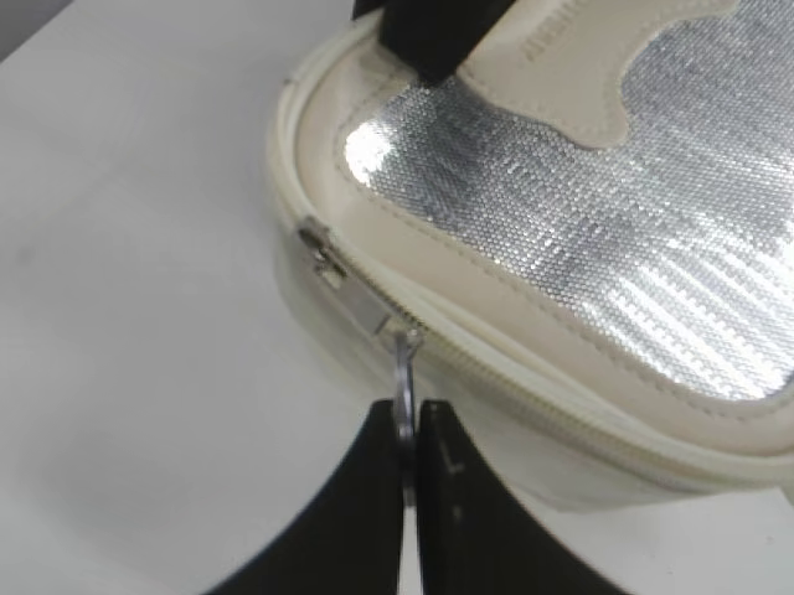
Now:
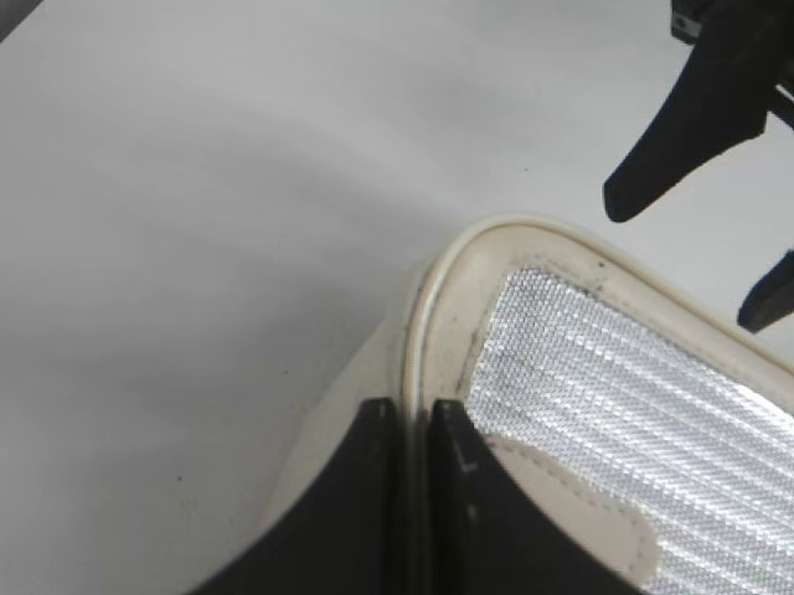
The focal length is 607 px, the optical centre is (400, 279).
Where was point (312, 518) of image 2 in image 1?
on the gripper
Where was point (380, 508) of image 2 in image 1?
on the gripper
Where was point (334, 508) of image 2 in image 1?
on the gripper
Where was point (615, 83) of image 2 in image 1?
out of view
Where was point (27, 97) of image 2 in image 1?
out of view
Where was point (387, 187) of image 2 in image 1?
out of view
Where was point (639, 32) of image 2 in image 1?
out of view
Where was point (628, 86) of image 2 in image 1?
out of view
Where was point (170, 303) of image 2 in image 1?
out of view
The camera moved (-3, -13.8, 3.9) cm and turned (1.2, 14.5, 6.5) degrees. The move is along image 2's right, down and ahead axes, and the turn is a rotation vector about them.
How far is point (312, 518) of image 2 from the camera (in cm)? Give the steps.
In image 1: it moves with the camera, so can't triangulate
Depth by eye ≈ 7.7 cm
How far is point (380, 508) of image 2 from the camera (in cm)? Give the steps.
In image 1: it moves with the camera, so can't triangulate
Depth by eye ≈ 8.2 cm
